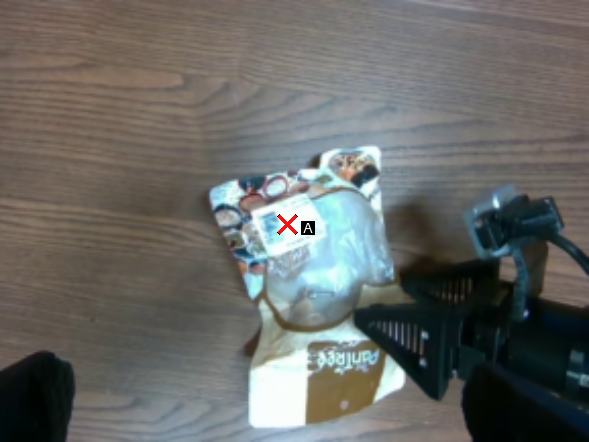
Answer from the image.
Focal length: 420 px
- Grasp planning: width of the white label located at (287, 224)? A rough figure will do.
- It's about 5 centimeters across.
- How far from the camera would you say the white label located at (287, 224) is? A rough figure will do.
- It's 32 centimeters away.
